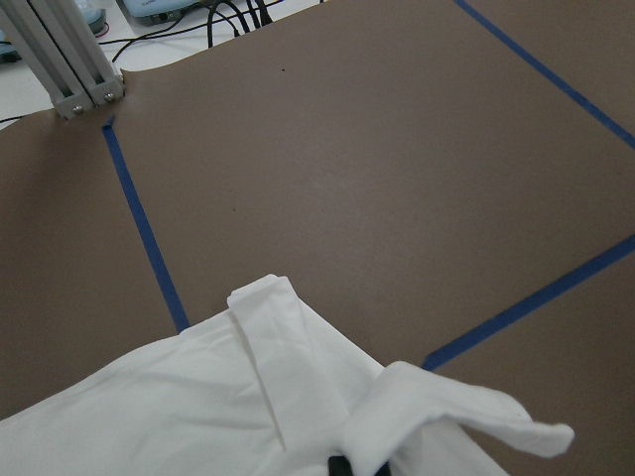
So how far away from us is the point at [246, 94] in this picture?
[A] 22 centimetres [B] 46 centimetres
B
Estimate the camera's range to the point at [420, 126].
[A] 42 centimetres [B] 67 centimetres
A
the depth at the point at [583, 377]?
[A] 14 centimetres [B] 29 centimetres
B
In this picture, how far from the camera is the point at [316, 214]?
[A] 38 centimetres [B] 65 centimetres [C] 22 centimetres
A
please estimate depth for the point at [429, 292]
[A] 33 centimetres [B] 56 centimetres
A
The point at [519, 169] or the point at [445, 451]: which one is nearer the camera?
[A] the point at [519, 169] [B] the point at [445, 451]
B
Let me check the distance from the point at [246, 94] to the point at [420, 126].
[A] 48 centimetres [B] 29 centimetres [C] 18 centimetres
C
